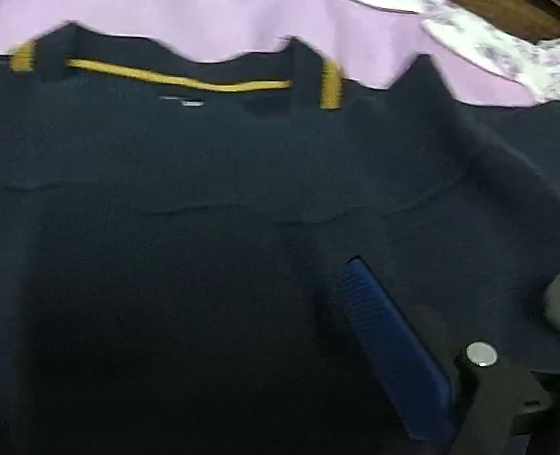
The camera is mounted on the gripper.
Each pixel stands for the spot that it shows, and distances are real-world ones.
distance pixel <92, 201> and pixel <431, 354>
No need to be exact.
11 centimeters
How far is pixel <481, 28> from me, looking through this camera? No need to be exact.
35 centimeters
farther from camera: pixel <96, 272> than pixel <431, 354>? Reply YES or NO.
YES
